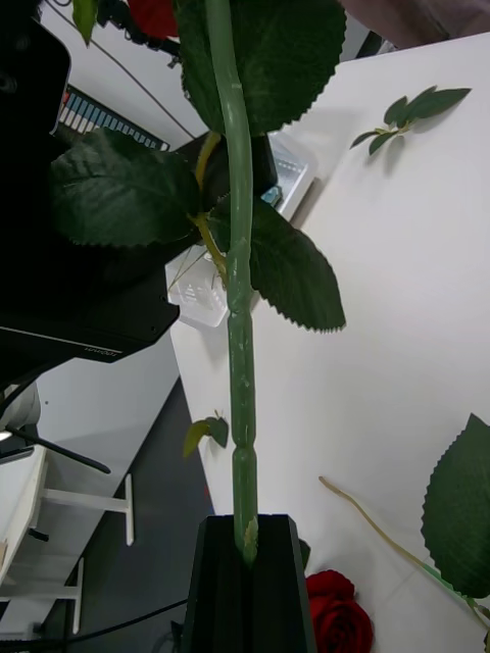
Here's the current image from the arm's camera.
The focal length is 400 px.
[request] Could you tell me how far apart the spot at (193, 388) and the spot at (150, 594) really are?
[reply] Roughly 212.3 cm in a straight line.
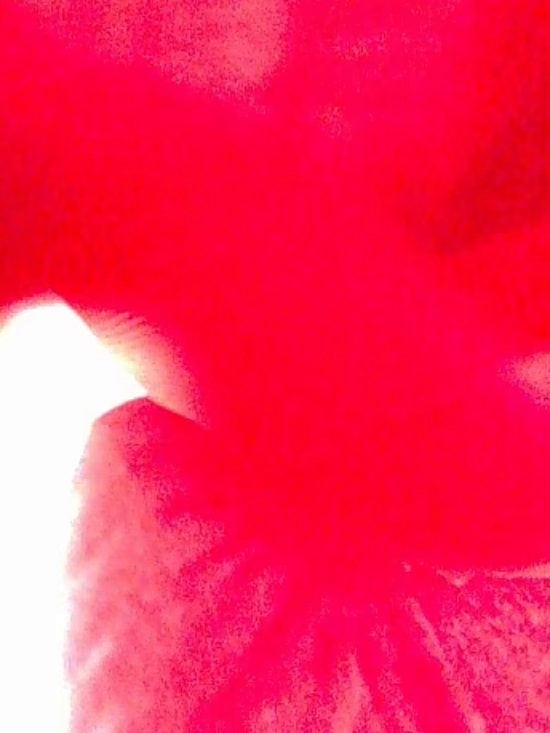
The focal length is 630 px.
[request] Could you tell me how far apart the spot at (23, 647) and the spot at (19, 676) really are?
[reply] Roughly 1.2 cm in a straight line.
